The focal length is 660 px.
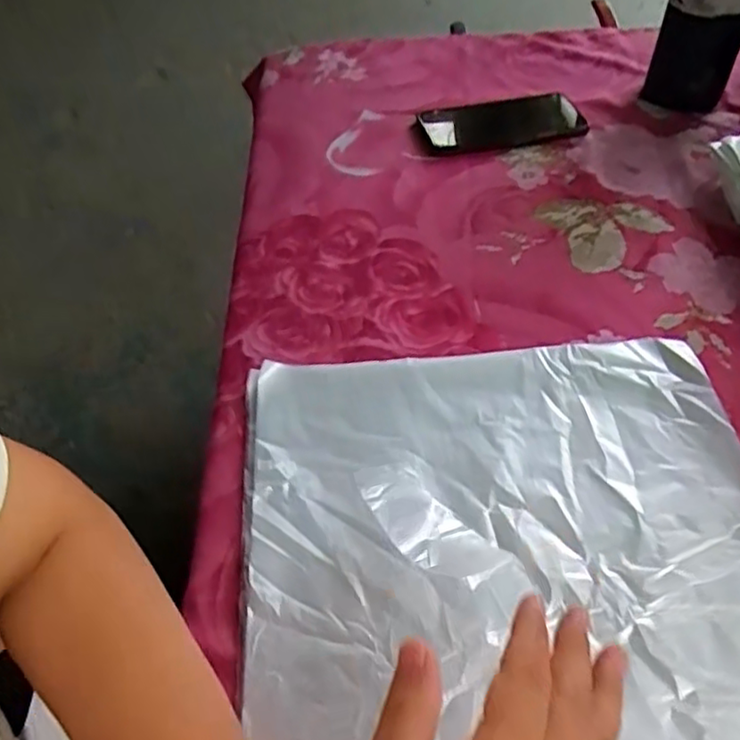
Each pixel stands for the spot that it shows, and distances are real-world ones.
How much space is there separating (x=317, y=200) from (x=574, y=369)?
278 millimetres

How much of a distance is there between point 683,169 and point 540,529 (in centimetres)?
38.2

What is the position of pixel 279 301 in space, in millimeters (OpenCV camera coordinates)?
(-72, -54, 529)

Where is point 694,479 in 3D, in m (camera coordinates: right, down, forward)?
(0.200, 0.067, 0.409)

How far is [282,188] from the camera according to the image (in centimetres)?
61.9

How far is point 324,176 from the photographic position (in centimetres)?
61.6

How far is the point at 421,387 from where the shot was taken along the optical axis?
0.46 m

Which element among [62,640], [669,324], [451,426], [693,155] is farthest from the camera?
[693,155]

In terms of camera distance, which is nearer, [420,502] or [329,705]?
[329,705]

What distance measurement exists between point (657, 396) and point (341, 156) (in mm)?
360

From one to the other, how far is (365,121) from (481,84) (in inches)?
4.82

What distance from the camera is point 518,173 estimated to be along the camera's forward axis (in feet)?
1.98

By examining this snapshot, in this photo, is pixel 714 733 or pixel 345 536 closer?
pixel 714 733

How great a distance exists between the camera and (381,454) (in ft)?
1.38

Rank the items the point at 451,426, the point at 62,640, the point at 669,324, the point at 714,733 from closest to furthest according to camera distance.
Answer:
1. the point at 62,640
2. the point at 714,733
3. the point at 451,426
4. the point at 669,324

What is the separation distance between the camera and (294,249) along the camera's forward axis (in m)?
0.56

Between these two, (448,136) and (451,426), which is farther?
(448,136)

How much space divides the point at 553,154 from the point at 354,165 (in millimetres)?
187

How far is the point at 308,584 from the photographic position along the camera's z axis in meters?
0.38

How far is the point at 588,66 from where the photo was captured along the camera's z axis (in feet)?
2.32

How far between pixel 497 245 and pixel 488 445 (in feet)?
0.65

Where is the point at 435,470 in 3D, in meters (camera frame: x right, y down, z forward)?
(0.042, 0.064, 0.423)

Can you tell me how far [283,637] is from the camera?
0.36 m
